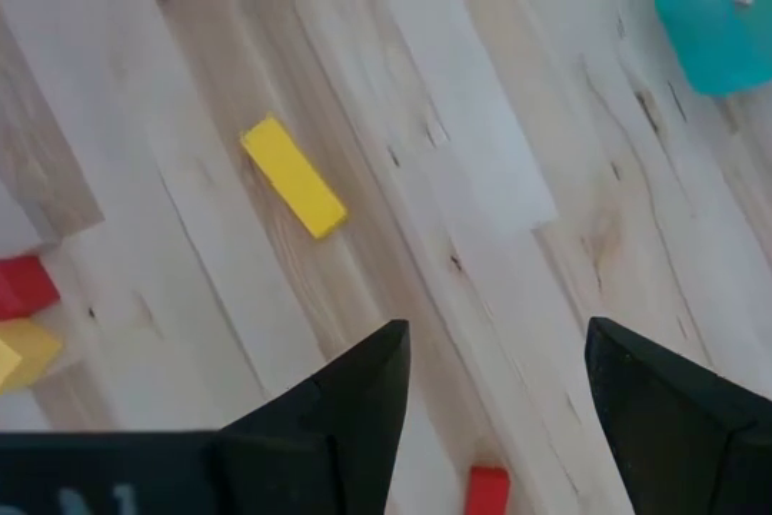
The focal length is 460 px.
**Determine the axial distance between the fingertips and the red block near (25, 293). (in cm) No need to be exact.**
15 centimeters

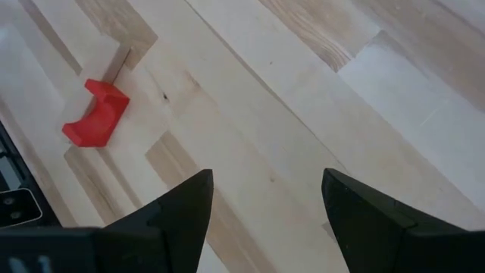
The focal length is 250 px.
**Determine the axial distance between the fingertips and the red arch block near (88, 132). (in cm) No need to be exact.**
13 centimeters

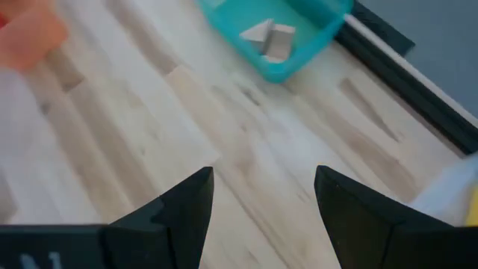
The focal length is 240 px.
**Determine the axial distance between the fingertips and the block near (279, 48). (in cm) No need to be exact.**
25 centimeters

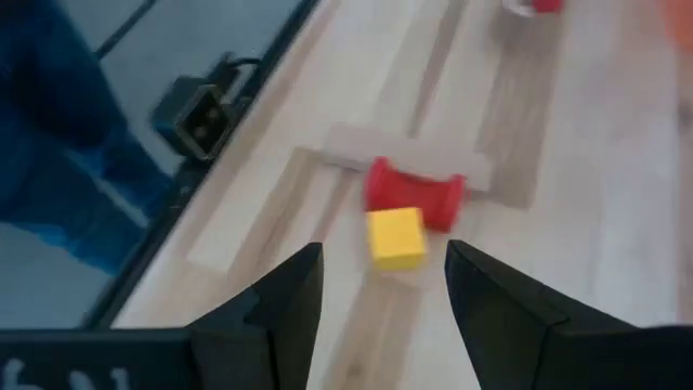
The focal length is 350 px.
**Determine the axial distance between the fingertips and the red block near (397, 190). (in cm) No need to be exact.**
13 centimeters

